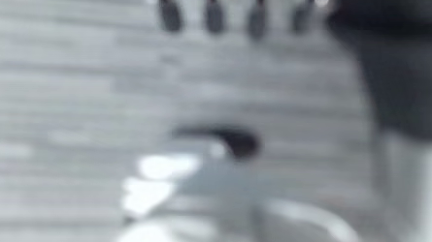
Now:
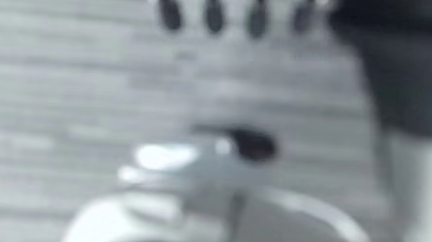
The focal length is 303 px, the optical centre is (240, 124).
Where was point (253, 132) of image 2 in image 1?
[238, 131]
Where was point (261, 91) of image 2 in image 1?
[246, 93]
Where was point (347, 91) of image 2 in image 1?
[326, 92]
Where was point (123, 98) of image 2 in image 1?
[107, 102]
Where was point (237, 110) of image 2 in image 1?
[223, 112]
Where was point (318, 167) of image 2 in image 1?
[301, 165]
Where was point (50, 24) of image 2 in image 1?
[27, 27]
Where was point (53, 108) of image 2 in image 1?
[33, 114]
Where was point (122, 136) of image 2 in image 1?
[107, 141]
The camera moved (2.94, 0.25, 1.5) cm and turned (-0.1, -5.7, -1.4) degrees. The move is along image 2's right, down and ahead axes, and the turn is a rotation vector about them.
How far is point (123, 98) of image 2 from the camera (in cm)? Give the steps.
In image 1: (107, 102)
Lens distortion: small
Without the rotation = (107, 102) rotated by (0.1, 5.7, 1.4) degrees = (142, 100)
Disparity in x = 142 - 123 = 19 px
Pixels from centre = 142 - 240 = -98 px
Depth = (focal length × move right - pixels from centre × move ahead) / disparity = (303 × 2.94 - (-98) × 1.5) / 19 = (890.82 - (-147)) / 19 = 1037.82 / 19 = 54.6 cm
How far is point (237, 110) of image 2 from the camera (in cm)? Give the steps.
In image 1: (223, 112)
Lens distortion: small
Without the rotation = (223, 112) rotated by (0.1, 5.7, 1.4) degrees = (253, 111)
Disparity in x = 253 - 237 = 16 px
Pixels from centre = 253 - 240 = 13 px
Depth = (focal length × move right - pixels from centre × move ahead) / disparity = (303 × 2.94 - 13 × 1.5) / 16 = (890.82 - 19.5) / 16 = 871.32 / 16 = 54.5 cm
